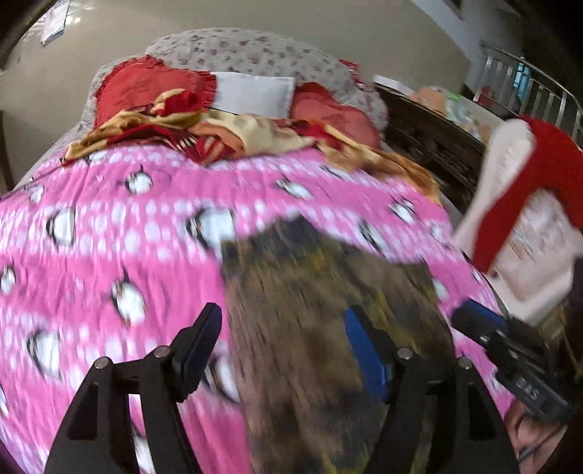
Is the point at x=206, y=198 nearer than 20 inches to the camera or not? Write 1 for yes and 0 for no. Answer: 1
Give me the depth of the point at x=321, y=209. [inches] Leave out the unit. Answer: 9.5
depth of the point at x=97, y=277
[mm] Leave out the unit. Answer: 161
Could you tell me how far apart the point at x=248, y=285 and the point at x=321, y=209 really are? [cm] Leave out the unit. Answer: 11.9
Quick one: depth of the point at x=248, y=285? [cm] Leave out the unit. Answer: 18.3
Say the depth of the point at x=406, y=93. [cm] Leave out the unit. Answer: 92.5
